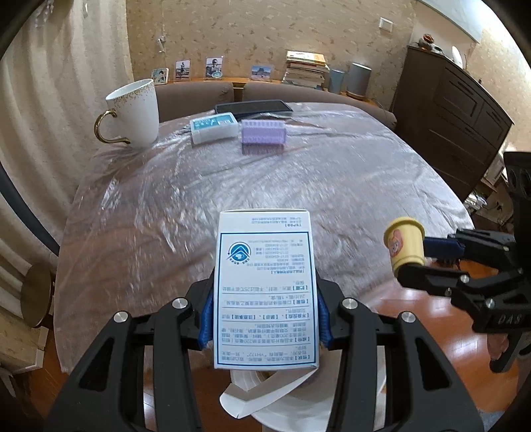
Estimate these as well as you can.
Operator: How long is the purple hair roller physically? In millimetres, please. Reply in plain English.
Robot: The object referred to as the purple hair roller is roughly 66 mm long.
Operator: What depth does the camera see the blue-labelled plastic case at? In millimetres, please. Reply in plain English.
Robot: The z-distance from the camera to the blue-labelled plastic case is 301 mm.
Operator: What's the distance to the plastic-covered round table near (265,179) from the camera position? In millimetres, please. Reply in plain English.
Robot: From where the picture was taken, the plastic-covered round table is about 258 mm away.
